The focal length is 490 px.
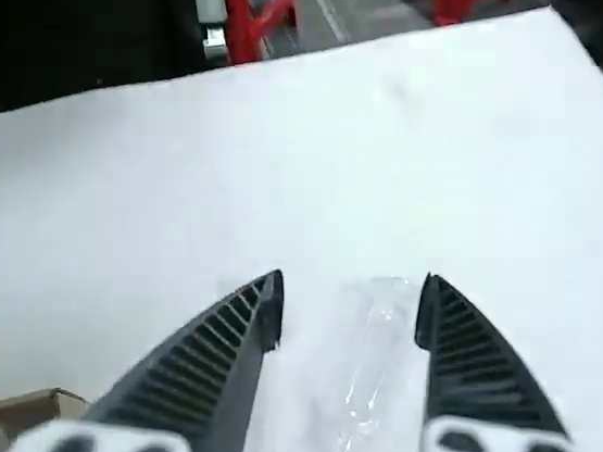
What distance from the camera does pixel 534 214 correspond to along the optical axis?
39.2 cm

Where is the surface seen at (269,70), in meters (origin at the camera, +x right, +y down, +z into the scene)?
(-0.029, -0.145, 0.458)

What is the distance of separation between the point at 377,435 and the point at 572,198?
0.253 m

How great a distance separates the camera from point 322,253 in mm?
366

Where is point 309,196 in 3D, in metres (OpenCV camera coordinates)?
(0.006, -0.024, 0.391)

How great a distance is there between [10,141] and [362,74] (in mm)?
308

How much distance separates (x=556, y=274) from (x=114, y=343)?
1.049ft

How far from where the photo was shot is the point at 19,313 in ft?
1.096

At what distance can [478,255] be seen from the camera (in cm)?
37.1

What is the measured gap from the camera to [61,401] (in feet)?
0.868

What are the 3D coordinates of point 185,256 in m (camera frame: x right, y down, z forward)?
(-0.085, 0.023, 0.360)

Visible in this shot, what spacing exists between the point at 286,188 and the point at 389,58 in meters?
0.183

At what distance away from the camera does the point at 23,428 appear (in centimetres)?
25.3

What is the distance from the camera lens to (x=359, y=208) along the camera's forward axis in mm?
387

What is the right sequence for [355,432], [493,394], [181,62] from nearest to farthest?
[493,394] < [355,432] < [181,62]

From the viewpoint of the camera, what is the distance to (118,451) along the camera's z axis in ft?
0.247

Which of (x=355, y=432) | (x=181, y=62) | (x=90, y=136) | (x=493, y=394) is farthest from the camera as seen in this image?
(x=181, y=62)

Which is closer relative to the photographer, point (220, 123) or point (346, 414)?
point (346, 414)

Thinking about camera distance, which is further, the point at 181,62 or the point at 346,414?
the point at 181,62

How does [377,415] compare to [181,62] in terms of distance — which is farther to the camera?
[181,62]

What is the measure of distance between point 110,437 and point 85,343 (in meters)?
0.276

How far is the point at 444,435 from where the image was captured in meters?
0.075

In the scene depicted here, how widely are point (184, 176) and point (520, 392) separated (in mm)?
344
